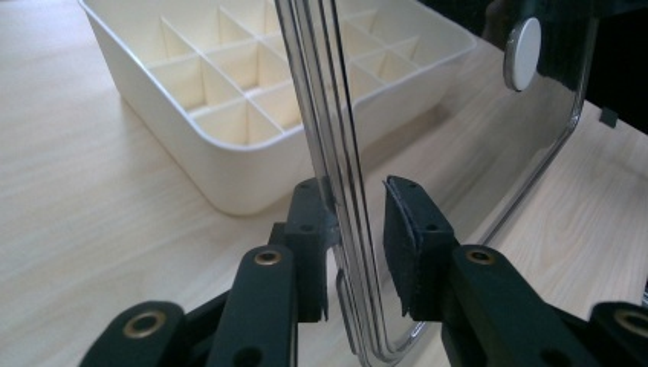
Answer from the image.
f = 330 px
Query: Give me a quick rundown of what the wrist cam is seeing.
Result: Two black gripper fingers are on either side of the edge of a clear plastic piece with a round white knob. Behind it, a cream organizer box split into square compartments sits on a light wood-look surface. The top right corner of the view is dark.
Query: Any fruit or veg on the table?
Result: No, none in view.
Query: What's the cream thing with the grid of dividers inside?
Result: It's a plastic organizer box with square compartments.
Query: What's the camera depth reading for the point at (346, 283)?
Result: about 9.6 centimeters
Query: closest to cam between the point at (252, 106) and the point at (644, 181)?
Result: the point at (252, 106)
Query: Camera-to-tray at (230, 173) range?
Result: about 19.0 centimeters
